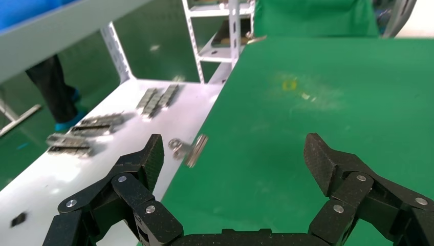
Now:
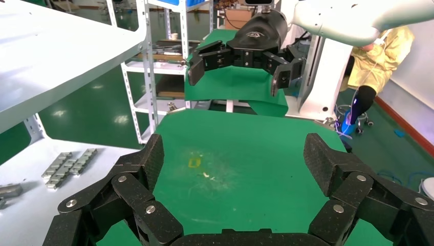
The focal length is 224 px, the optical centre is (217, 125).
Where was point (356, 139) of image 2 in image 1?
out of view
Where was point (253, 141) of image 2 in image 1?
[355, 62]
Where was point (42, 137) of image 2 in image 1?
[128, 78]
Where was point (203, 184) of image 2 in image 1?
[304, 104]
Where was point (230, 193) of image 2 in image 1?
[339, 113]
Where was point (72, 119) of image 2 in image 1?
[142, 74]
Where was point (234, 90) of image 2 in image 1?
[310, 25]
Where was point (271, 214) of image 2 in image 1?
[396, 134]
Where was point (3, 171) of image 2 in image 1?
[105, 105]
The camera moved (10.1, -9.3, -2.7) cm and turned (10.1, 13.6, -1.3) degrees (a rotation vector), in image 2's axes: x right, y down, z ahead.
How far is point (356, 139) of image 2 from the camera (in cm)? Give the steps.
Same point in image 1: out of view, so can't triangulate
Depth ≈ 215.5 cm
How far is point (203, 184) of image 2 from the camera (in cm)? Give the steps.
Same point in image 1: (304, 104)
Lens distortion: small
With the camera's turn undone = (304, 104) rotated by (-10.1, -13.6, 1.3) degrees = (247, 145)
Parallax in x = 247 - 203 = 44 px
Pixels from centre = 247 - 217 = 30 px
Depth = (focal length × move right - pixels from centre × move ahead) / parallax = (224 × 10.1 - 30 × (-2.7)) / 44 = (2262.4 - (-81)) / 44 = 2343.4 / 44 = 53.3 cm
